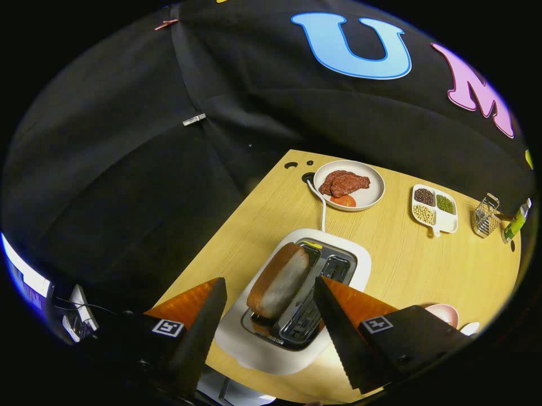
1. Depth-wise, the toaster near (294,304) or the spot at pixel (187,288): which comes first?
The toaster near (294,304).
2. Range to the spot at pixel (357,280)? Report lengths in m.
0.169 m.
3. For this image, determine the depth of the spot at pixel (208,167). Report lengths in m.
0.776 m.
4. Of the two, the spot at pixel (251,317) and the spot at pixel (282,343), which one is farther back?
The spot at pixel (251,317).
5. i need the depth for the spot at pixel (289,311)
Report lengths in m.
0.159 m.
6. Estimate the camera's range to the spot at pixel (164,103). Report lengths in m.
0.513 m.
